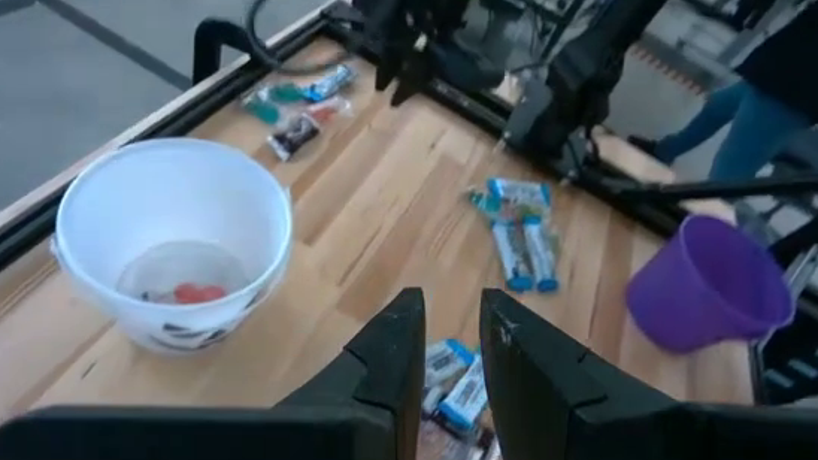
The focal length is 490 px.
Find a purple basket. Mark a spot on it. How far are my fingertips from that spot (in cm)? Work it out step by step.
Where the fingertips would meet: pixel (456, 314), depth: about 11.0 cm
Purple basket: pixel (709, 291), depth: about 50.3 cm
Ahead = object depth - fingertip depth = 50.3 - 11.0 = 39.3 cm
Right of the fingertips: about 30.3 cm
Down from the fingertips: about 4.6 cm
Straight-line distance = sqrt(ahead^2 + right^2 + down^2) = sqrt(39.3^2 + 30.3^2 + 4.6^2) = 49.8 cm
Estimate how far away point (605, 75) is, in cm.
63.1
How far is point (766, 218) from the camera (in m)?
2.323
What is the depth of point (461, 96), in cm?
72.2
